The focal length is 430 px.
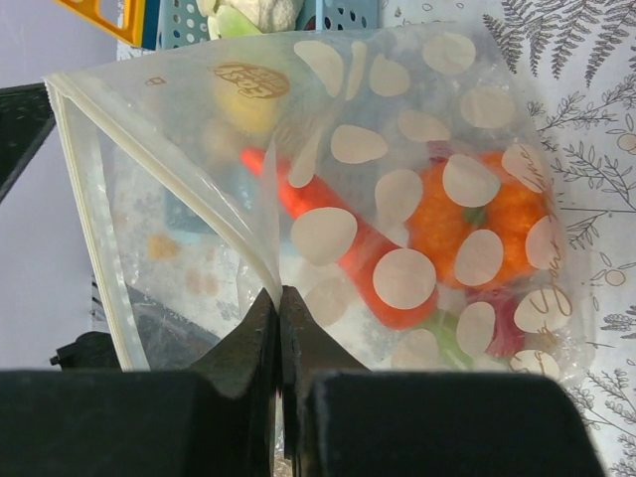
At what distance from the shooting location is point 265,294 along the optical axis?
0.430 feet

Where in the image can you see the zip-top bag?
(413, 199)

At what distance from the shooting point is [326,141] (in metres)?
0.19

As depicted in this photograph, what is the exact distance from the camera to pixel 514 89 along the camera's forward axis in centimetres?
28.6

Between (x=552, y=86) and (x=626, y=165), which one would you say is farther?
(x=552, y=86)

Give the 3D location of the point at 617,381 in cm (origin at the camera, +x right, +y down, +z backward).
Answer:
(17.4, 8.3, -26.3)

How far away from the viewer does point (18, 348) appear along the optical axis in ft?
2.32

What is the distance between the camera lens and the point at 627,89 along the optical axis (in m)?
0.25

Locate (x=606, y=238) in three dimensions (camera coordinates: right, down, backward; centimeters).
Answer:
(16.8, 0.0, -26.3)

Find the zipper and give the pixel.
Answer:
(86, 219)

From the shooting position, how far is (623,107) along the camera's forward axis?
255 mm

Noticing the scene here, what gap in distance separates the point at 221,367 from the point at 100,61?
814mm

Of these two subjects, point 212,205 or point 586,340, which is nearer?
point 212,205

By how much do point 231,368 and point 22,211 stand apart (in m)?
0.77

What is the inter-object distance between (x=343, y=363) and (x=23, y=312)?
816 millimetres

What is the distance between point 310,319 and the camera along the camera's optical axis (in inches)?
4.43

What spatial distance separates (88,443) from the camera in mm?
29

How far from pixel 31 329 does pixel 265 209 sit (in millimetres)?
778

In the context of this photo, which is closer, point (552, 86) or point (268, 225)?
point (268, 225)
